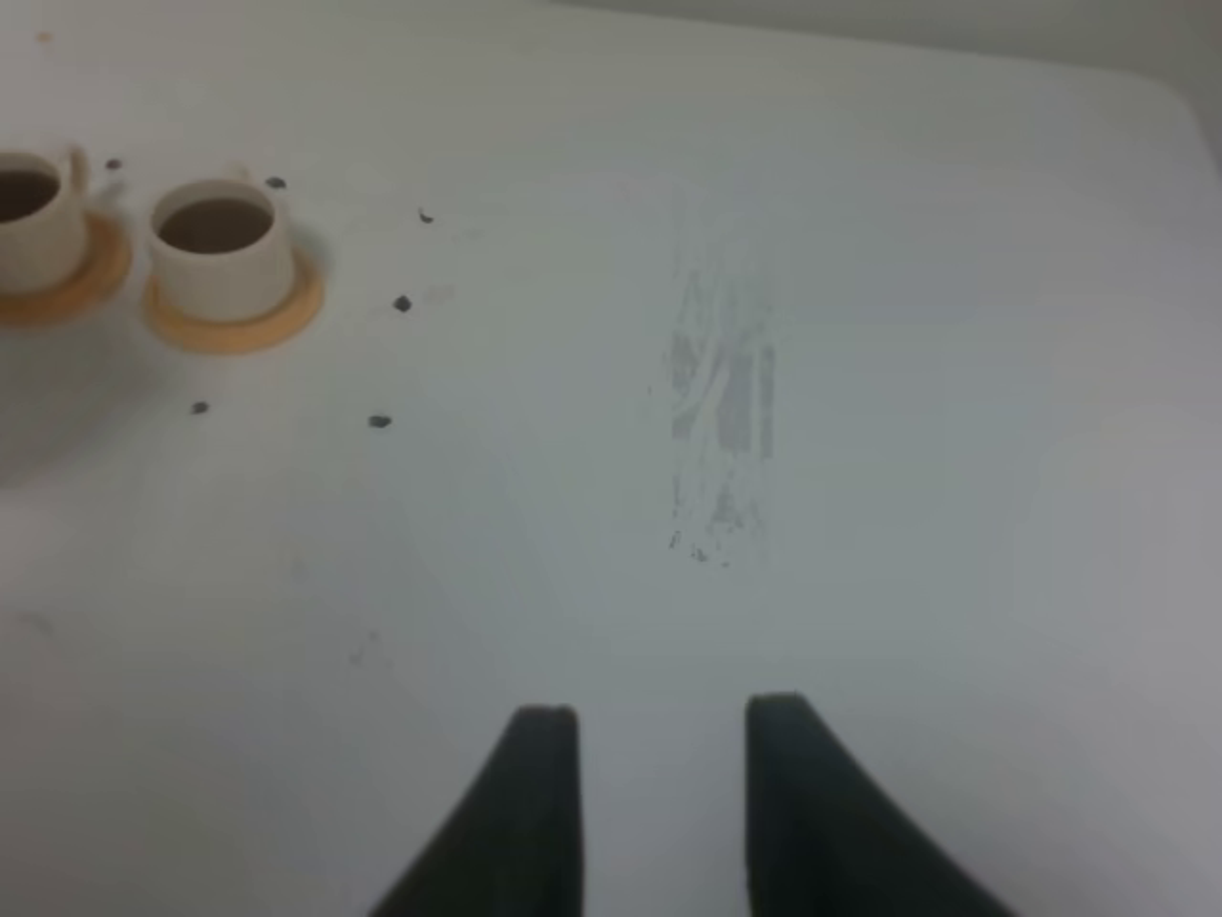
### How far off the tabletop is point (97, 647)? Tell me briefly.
Its height is 0.0cm.

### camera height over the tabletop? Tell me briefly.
It's 35.3cm up.

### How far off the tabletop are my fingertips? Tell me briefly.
I'd estimate 24.3cm.

